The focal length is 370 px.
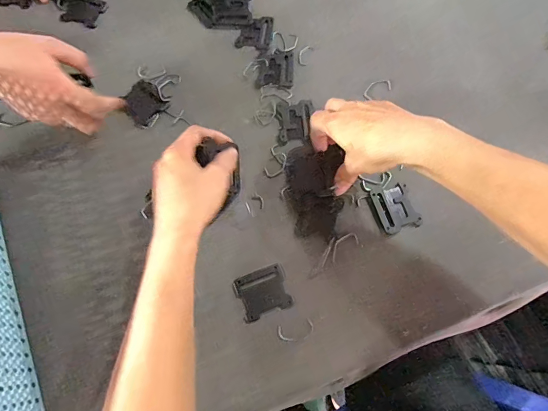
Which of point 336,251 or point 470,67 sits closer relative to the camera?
point 336,251

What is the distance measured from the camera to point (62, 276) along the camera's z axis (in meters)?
0.358

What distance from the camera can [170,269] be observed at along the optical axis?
28.0 centimetres

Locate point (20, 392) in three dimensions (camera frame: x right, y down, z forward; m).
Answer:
(-0.203, 0.149, 0.293)

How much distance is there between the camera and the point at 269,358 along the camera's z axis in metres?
0.341

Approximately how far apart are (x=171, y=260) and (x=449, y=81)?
39.0 centimetres

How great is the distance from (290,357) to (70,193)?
286 mm

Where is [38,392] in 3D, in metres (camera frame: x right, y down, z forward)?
(-0.206, 0.164, 0.321)

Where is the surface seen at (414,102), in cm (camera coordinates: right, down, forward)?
(16.7, -12.3, 43.7)

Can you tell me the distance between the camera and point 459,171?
274 millimetres

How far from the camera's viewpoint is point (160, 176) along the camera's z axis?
1.031 ft

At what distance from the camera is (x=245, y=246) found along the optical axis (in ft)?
1.237

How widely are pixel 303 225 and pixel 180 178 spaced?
0.141m

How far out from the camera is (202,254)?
36.9 centimetres

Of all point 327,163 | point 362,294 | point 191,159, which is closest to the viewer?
point 191,159

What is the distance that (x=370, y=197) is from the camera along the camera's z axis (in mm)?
391

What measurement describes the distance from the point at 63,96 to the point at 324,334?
336 millimetres

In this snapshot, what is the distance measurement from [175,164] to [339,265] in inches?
7.32

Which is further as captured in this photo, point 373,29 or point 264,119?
point 373,29

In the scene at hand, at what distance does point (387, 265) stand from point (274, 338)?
133mm

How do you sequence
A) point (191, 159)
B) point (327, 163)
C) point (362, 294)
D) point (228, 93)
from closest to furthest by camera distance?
point (191, 159) < point (362, 294) < point (327, 163) < point (228, 93)

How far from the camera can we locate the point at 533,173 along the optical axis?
0.261m
